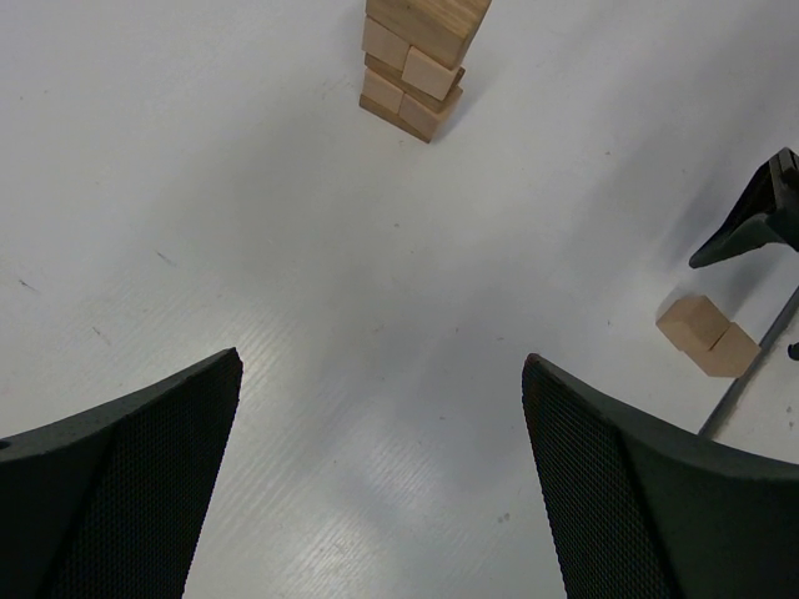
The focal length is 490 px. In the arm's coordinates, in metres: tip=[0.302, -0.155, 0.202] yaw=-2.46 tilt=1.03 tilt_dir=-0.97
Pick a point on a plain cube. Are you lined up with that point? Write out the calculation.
Plain cube: pixel (378, 90)
Where the gripper would land, going straight down: (353, 366)
Offset right in the picture ~ 0.010 m
Offset up in the picture ~ 0.186 m
Picture right, in the arm's axes = (cos(yaw), sin(yaw)) = (cos(-2.46), sin(-2.46)) = (-0.777, -0.630)
Picture up, in the arm's axes = (-sin(yaw), cos(yaw)) = (0.630, -0.777)
Move = offset right * picture right + offset up * picture up = 0.010 * (-0.777, -0.630) + 0.186 * (0.630, -0.777) = (0.109, -0.151) m
Goal = tip + move = (0.302, -0.155) + (0.109, -0.151) = (0.411, -0.306) m
Length of the move = sqrt(0.109**2 + (-0.151)**2) = 0.186 m
Lined up (within 0.02 m)? 0.186 >= 0.02, so no
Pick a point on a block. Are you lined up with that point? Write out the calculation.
Block: pixel (387, 46)
Where the gripper would land, going straight down: (353, 366)
Offset right in the picture ~ 0.012 m
Offset up in the picture ~ 0.187 m
Picture right, in the arm's axes = (cos(yaw), sin(yaw)) = (cos(-2.46), sin(-2.46)) = (-0.777, -0.630)
Picture up, in the arm's axes = (-sin(yaw), cos(yaw)) = (0.630, -0.777)
Move = offset right * picture right + offset up * picture up = 0.012 * (-0.777, -0.630) + 0.187 * (0.630, -0.777) = (0.108, -0.153) m
Goal = tip + move = (0.302, -0.155) + (0.108, -0.153) = (0.410, -0.308) m
Length of the move = sqrt(0.108**2 + (-0.153)**2) = 0.187 m
Lined up (within 0.02 m)? 0.187 >= 0.02, so no
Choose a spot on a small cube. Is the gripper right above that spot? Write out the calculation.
Small cube: pixel (431, 77)
Where the gripper would land, going straight down: (353, 366)
Offset right in the picture ~ 0.038 m
Offset up in the picture ~ 0.171 m
Picture right, in the arm's axes = (cos(yaw), sin(yaw)) = (cos(-2.46), sin(-2.46)) = (-0.777, -0.630)
Picture up, in the arm's axes = (-sin(yaw), cos(yaw)) = (0.630, -0.777)
Move = offset right * picture right + offset up * picture up = 0.038 * (-0.777, -0.630) + 0.171 * (0.630, -0.777) = (0.078, -0.157) m
Goal = tip + move = (0.302, -0.155) + (0.078, -0.157) = (0.380, -0.312) m
Length of the move = sqrt(0.078**2 + (-0.157)**2) = 0.175 m
Lined up (within 0.02 m)? 0.175 >= 0.02, so no
